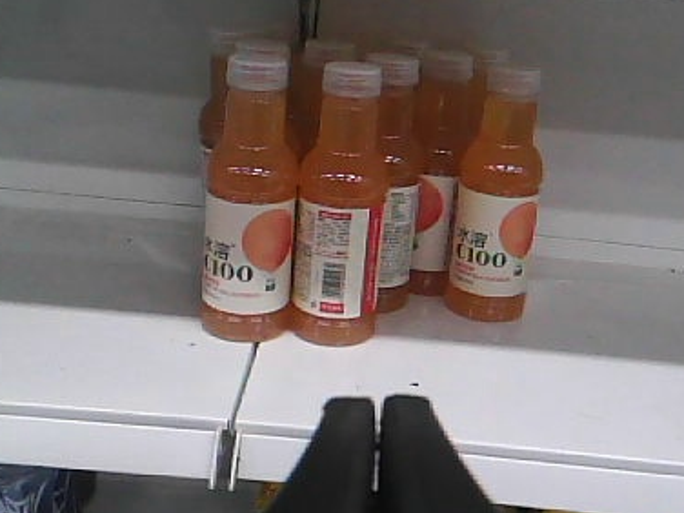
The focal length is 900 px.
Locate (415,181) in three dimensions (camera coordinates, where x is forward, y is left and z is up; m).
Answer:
(0.680, -0.056, 0.057)

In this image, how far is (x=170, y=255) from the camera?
2.585 feet

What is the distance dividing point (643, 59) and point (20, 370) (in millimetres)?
577

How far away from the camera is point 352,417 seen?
0.11m

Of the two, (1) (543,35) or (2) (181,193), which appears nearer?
(1) (543,35)

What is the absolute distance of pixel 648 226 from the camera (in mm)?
851

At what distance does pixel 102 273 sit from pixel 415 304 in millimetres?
255

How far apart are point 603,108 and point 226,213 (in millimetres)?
393

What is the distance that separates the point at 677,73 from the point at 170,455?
55.7 cm

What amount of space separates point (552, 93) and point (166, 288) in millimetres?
387

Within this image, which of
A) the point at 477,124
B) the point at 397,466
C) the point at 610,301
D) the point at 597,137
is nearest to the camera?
the point at 397,466

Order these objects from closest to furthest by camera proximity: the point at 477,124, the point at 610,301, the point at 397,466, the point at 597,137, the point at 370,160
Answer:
the point at 397,466, the point at 370,160, the point at 477,124, the point at 610,301, the point at 597,137

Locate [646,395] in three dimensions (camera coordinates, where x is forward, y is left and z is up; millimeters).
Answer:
(622, -212, -97)

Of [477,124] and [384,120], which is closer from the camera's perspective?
[384,120]

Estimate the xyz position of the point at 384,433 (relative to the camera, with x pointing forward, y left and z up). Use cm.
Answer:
(10.4, -0.5, -2.0)

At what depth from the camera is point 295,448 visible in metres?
0.55

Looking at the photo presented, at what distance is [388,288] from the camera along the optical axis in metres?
0.70

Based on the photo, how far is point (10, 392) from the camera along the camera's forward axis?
564 mm

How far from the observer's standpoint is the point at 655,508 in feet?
1.78

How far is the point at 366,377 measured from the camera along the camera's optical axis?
24.14 inches

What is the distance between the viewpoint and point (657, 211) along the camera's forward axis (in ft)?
2.78

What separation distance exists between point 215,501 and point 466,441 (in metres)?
0.47

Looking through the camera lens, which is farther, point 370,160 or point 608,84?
point 608,84
